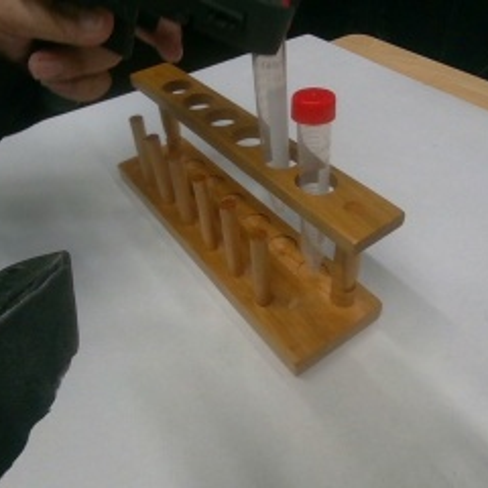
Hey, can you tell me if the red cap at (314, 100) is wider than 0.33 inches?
yep
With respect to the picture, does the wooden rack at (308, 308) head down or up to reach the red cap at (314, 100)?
up
